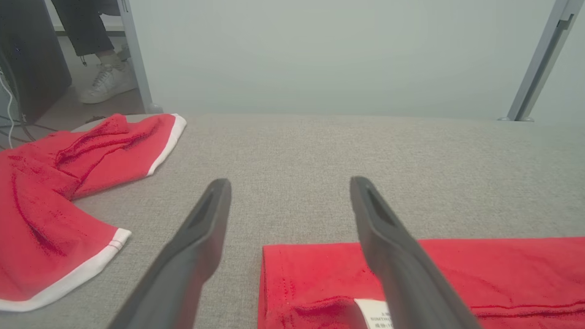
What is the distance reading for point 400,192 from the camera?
314 millimetres

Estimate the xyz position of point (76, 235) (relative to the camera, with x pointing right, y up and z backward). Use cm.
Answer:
(-18.1, -6.0, -24.9)

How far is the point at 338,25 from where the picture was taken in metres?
0.69

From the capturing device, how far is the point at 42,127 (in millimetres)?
1275

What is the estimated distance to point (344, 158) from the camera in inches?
14.46

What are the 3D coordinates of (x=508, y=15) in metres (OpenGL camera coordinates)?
(0.494, 0.341, -0.667)

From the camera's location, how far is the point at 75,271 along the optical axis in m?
0.22

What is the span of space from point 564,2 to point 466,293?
806 mm

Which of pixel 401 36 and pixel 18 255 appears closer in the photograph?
pixel 18 255

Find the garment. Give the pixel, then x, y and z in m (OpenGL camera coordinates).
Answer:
[504, 278], at (0.157, -0.085, -0.216)

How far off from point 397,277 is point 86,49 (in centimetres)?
172.3

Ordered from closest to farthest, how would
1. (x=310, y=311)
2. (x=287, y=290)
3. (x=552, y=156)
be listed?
(x=310, y=311) < (x=287, y=290) < (x=552, y=156)

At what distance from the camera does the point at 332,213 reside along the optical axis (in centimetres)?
28.8

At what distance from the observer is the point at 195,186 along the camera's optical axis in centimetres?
32.1

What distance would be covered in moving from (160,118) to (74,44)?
4.233ft

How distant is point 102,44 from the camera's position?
141.4 cm

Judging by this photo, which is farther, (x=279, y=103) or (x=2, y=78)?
(x=2, y=78)

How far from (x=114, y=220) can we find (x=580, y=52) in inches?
40.61
